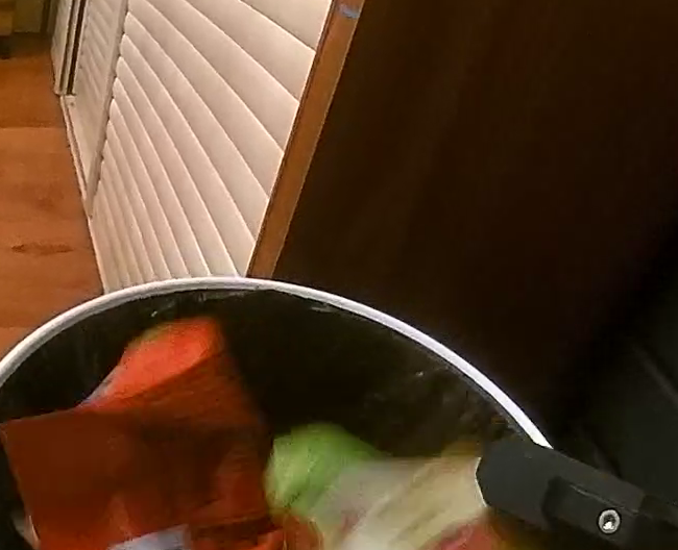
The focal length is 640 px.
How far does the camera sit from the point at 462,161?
37.6 centimetres

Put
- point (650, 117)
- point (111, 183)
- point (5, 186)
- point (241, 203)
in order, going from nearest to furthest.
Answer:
point (650, 117) → point (241, 203) → point (111, 183) → point (5, 186)

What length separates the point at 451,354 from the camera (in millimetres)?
231

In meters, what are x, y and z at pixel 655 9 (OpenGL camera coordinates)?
(0.205, 0.177, -0.356)

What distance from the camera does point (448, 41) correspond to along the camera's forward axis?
1.066 feet

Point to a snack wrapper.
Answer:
(154, 548)

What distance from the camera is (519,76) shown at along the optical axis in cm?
35.3

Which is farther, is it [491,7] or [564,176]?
[564,176]

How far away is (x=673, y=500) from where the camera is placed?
0.479m

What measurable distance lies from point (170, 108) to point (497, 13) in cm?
48.2

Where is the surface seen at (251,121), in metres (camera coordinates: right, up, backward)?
(-0.062, 0.120, -0.498)

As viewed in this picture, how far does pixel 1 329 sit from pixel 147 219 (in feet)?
0.965

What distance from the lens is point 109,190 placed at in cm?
101.8

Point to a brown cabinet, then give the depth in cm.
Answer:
(540, 69), 35.5 cm

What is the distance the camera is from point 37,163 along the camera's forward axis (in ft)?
4.231

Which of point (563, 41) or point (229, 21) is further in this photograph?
point (229, 21)

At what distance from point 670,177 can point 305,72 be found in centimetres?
27.9

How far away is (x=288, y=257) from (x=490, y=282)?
153mm

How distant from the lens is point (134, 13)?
2.964ft
